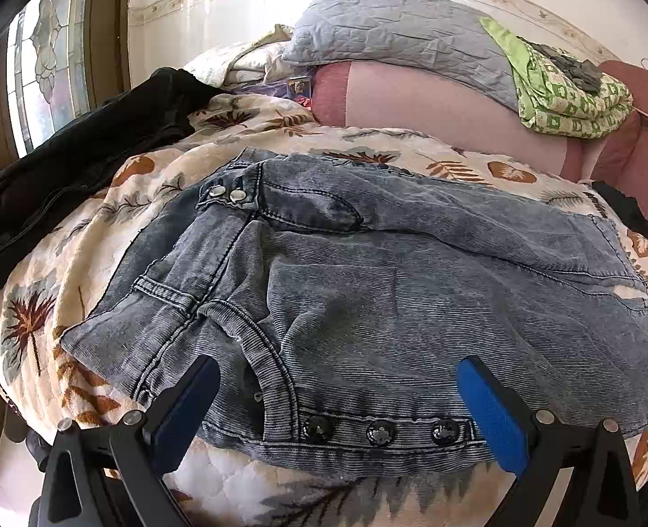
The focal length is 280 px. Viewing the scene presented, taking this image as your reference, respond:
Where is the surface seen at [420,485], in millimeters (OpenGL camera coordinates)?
(49, -116, -105)

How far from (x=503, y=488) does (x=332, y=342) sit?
142mm

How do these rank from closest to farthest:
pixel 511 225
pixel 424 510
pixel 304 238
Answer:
pixel 424 510, pixel 304 238, pixel 511 225

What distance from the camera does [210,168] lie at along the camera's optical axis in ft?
1.133

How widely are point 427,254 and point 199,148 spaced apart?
1.121 ft

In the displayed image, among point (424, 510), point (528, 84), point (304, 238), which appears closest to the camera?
point (424, 510)

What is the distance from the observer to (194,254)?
0.202 metres

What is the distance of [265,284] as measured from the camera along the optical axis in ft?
0.607

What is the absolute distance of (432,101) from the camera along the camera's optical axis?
579 mm

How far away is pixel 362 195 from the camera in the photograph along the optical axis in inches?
9.51

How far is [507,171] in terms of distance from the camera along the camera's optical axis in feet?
1.542

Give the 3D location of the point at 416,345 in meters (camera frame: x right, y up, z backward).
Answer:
(0.055, -0.048, -0.155)

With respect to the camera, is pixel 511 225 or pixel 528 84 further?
pixel 528 84

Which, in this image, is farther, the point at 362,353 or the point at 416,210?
the point at 416,210

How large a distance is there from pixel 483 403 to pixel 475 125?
2.356 ft

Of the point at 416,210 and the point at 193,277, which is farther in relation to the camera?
the point at 416,210

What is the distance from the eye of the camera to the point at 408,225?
244 mm

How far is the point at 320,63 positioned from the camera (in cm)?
61.2

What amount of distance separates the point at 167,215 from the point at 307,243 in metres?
0.152

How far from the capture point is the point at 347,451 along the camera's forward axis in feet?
0.364

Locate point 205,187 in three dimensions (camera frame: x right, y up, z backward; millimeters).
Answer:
(-125, 80, -267)

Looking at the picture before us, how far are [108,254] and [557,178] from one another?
908 millimetres

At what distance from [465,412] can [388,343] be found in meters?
0.061
